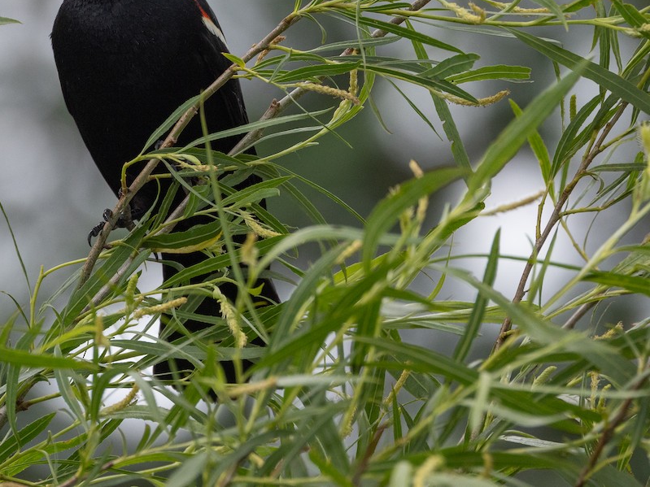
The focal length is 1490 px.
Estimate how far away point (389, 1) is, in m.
0.613
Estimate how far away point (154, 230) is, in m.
0.662
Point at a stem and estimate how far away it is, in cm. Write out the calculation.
Position in the image: (556, 218)
Edges: (492, 352), (621, 102)
Span in the image = √((621 - 492)² + (352 - 102)²) = 281 px
Actual span ≈ 11.9 cm
Depth = focal length · actual span / span in the image = 1490 · 11.9 / 281 = 63.1 cm
